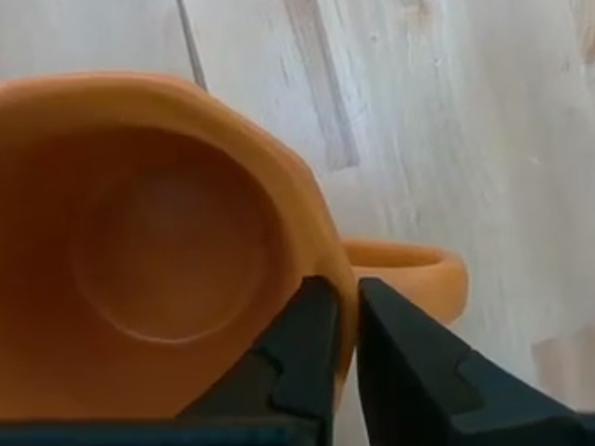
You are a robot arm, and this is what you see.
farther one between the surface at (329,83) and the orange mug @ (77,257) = surface at (329,83)
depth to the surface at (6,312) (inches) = 5.0
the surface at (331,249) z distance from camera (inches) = 4.0
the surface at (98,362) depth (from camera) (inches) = 5.6
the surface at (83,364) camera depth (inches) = 5.4
